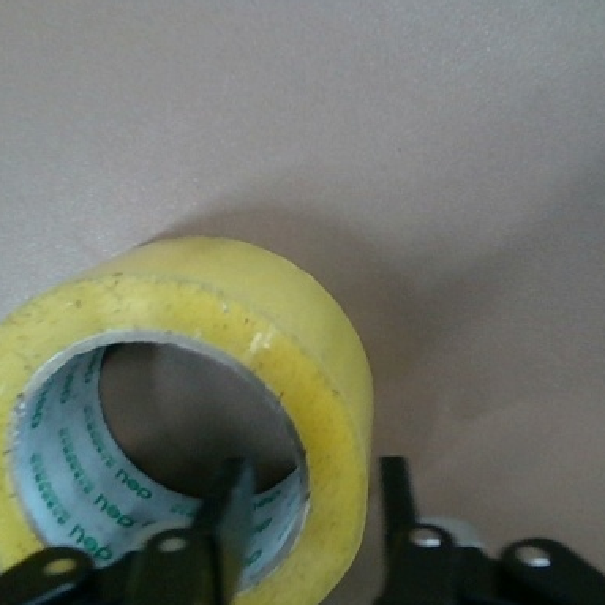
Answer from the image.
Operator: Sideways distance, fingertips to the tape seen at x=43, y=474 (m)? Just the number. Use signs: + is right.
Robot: -0.071
